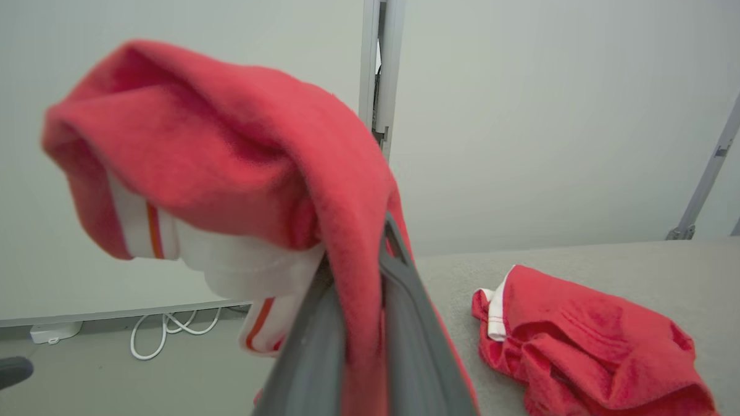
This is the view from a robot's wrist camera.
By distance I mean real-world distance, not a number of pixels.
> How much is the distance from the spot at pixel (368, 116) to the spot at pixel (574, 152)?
56.7 cm
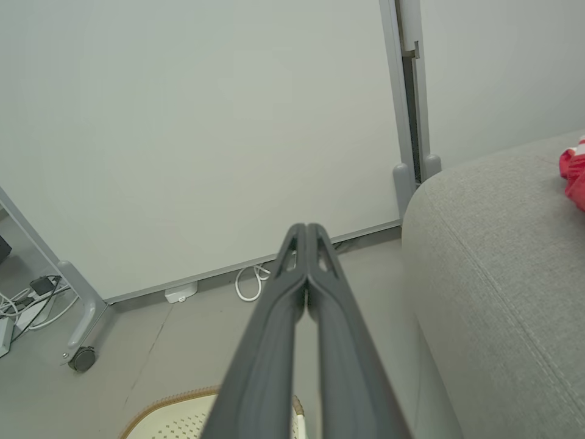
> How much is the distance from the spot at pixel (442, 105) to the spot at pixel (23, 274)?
209.7 cm
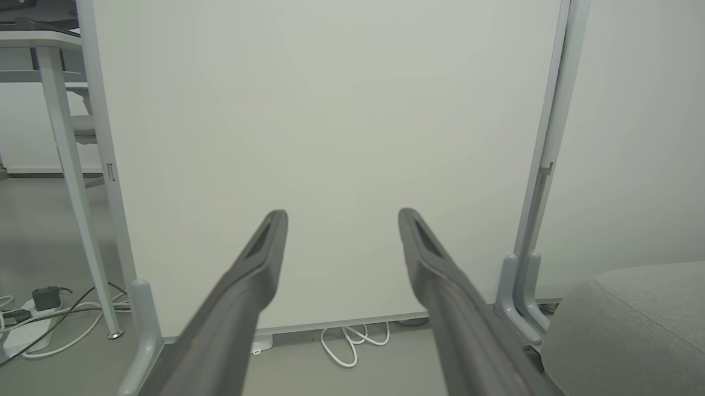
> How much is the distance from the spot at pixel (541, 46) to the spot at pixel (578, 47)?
10.0 cm
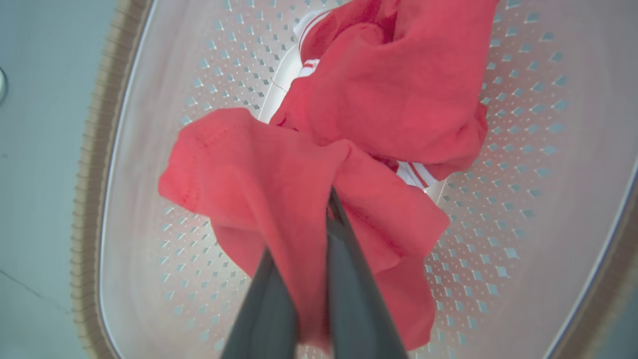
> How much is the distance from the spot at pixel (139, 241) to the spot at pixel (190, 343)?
7.7 cm
